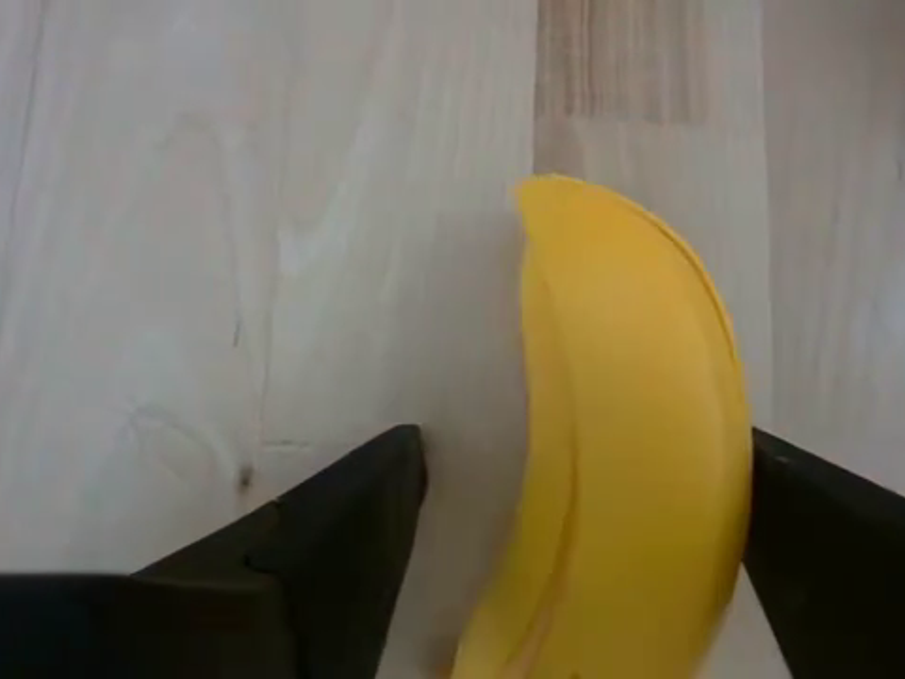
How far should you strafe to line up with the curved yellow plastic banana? right 0.8cm
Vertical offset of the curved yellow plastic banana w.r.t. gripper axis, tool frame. up 1.3cm
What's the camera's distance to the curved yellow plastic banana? approx. 8.8cm
